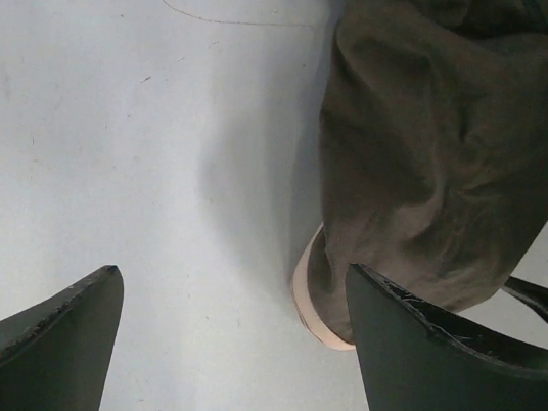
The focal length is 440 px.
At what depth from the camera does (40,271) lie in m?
0.215

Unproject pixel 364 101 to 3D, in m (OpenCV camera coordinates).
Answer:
(0.039, -0.046, 0.201)

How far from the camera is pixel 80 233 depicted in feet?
0.701

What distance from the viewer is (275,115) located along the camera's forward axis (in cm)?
22.2

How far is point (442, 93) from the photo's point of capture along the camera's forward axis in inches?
7.88

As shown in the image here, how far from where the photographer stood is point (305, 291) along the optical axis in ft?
0.796

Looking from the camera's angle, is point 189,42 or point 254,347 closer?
point 189,42

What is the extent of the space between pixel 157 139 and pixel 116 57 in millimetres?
41

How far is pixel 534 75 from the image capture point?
20.3 cm

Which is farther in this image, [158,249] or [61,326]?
[158,249]

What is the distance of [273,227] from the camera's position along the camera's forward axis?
0.799ft

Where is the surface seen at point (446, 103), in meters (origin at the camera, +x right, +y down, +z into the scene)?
(0.076, -0.045, 0.203)

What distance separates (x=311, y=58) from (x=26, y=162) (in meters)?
0.144

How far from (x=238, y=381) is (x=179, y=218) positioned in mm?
119

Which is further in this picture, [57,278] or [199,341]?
[199,341]

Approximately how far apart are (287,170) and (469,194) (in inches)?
3.64

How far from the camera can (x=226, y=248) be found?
240 mm
